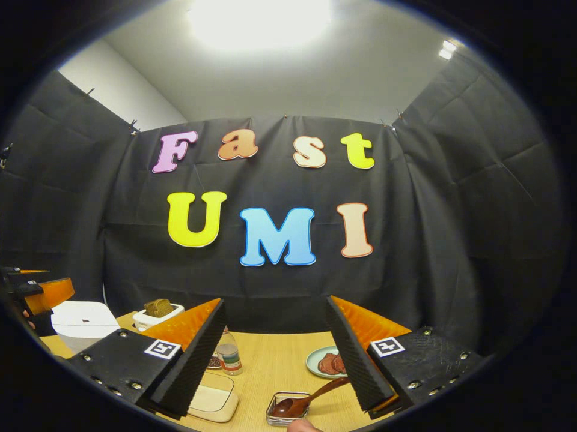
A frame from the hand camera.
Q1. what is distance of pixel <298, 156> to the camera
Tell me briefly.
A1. Roughly 1.020 m.

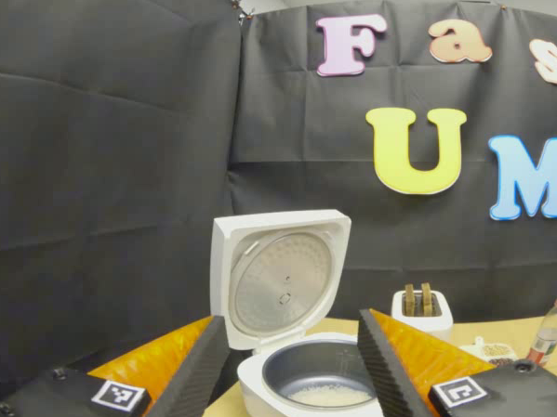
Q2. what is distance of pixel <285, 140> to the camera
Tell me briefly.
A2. Roughly 1.035 m.

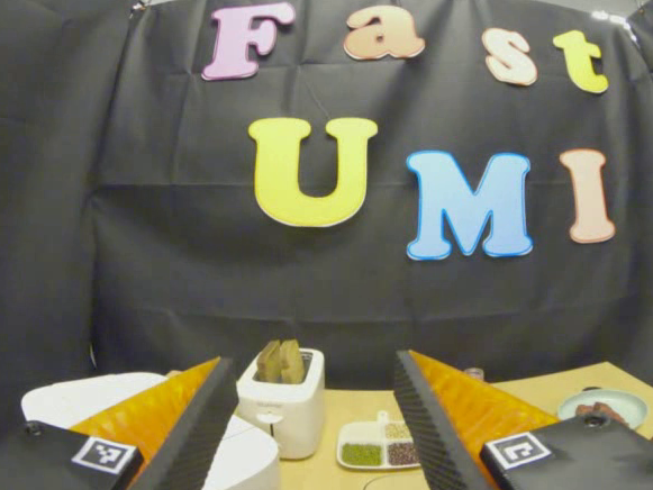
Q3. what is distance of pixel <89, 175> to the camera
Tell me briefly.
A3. Roughly 0.886 m.

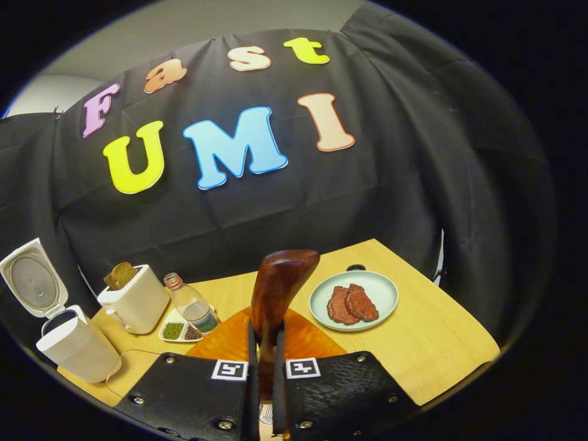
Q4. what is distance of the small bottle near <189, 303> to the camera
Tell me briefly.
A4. Roughly 0.285 m.

